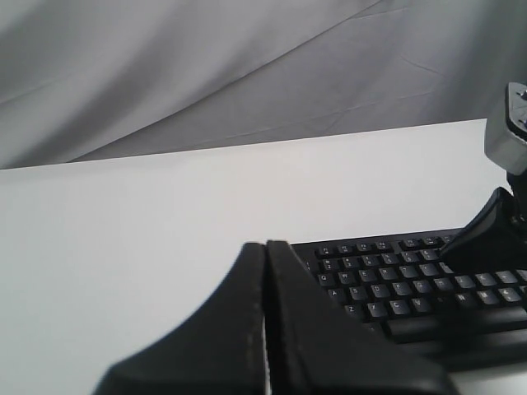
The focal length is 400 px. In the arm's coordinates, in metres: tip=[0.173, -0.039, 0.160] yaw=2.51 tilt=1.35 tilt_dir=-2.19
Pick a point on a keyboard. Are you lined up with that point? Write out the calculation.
Keyboard: pixel (464, 321)
Going straight down, the gripper lands: below the picture
Gap right in the picture ≈ 0.155 m
Gap up in the picture ≈ 0.129 m
Picture right, in the arm's axes = (cos(yaw), sin(yaw)) = (cos(2.51), sin(2.51)) = (-0.807, 0.590)
Picture up, in the arm's axes = (-sin(yaw), cos(yaw)) = (-0.590, -0.807)
Move = gap right × picture right + gap up × picture up = 0.155 × (-0.807, 0.590) + 0.129 × (-0.590, -0.807) = (-0.201, -0.013) m
Target = tip + move = (0.173, -0.039) + (-0.201, -0.013) = (-0.028, -0.052) m
Length of the move = √((-0.201)² + (-0.013)²) = 0.201 m
Lined up (within 0.02 m)? 0.201 ≥ 0.02, so no
